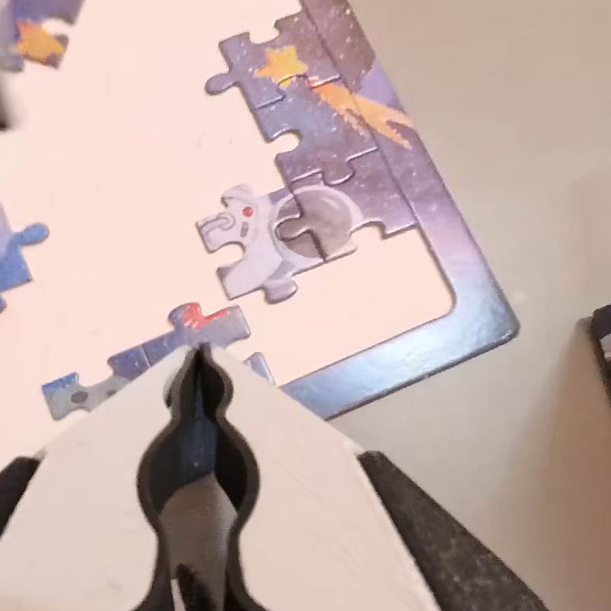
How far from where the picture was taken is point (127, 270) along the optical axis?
0.536 ft

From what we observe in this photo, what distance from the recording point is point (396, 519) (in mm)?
81

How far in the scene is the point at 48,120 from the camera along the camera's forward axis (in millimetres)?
174

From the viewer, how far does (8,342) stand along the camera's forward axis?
0.148 meters

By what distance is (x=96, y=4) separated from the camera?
0.191 metres

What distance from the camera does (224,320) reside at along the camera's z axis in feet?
0.539

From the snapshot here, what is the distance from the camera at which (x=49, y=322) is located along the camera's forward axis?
0.502 ft

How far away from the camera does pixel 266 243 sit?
17.5 centimetres

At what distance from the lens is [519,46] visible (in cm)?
21.6
